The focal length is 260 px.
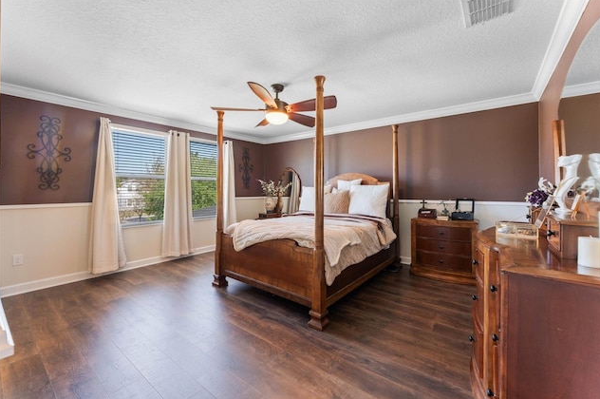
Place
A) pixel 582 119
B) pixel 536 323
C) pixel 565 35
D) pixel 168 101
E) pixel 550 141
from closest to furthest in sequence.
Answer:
pixel 536 323
pixel 582 119
pixel 565 35
pixel 550 141
pixel 168 101

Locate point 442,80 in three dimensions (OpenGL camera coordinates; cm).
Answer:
(155, 129, -286)

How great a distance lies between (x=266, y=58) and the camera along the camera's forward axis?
237cm

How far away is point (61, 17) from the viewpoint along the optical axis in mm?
1851

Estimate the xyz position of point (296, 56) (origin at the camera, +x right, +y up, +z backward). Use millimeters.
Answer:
(-31, 1269, -2344)

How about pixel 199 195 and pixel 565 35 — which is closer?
pixel 565 35

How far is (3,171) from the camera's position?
2.97 meters

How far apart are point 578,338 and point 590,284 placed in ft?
0.73

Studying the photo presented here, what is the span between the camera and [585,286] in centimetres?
99

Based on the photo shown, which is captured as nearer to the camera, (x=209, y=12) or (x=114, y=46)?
(x=209, y=12)

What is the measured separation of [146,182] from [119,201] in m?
0.48

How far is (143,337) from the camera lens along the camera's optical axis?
2.14 m

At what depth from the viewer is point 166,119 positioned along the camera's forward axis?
432cm

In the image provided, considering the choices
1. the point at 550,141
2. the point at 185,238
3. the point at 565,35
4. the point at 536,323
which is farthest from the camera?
the point at 185,238

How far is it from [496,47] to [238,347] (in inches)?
127

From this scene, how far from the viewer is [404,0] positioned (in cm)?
169

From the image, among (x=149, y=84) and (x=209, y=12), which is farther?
(x=149, y=84)

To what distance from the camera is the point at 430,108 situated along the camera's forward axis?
3.82 meters

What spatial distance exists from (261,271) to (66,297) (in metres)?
2.17

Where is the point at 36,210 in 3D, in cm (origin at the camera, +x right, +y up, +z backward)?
(-317, -13, -318)

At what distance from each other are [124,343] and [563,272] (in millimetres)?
2745

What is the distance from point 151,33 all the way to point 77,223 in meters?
2.80

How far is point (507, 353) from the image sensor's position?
1150 millimetres
